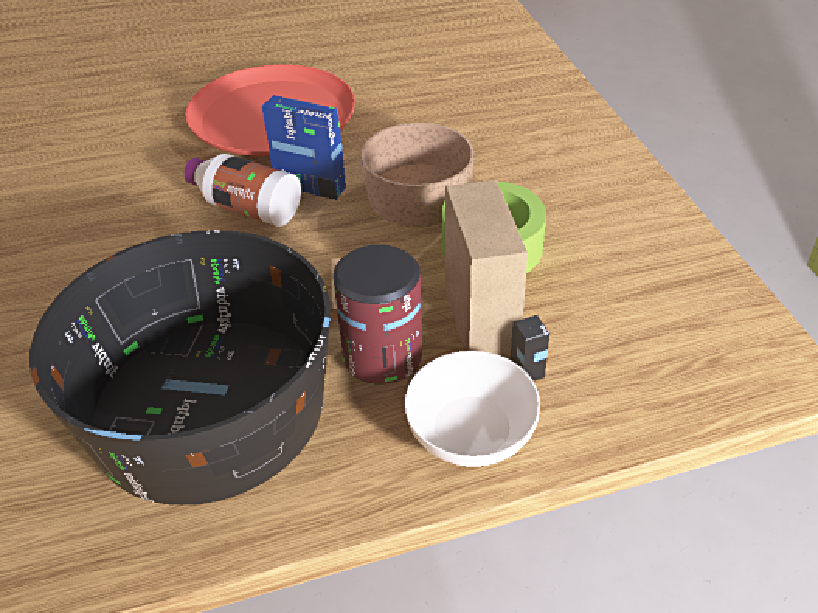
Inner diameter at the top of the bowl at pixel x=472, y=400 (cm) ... 10.9
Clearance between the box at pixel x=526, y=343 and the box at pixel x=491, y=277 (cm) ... 0.4
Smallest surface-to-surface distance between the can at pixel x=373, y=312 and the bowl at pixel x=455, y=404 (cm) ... 2.6
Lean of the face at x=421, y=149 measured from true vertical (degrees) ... 6
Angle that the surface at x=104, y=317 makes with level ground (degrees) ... 82
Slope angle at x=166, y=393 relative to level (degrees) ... 0
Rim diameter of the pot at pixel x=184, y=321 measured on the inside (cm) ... 22.1
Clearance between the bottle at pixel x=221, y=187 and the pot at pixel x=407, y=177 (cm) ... 7.1
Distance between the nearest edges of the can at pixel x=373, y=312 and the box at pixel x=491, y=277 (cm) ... 3.8
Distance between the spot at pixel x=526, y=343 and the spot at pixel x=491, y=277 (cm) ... 6.9
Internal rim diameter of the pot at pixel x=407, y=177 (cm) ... 12.0
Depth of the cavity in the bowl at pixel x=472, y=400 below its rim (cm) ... 3.4
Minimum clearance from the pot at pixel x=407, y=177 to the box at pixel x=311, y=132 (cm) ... 2.4
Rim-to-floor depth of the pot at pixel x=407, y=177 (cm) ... 5.4
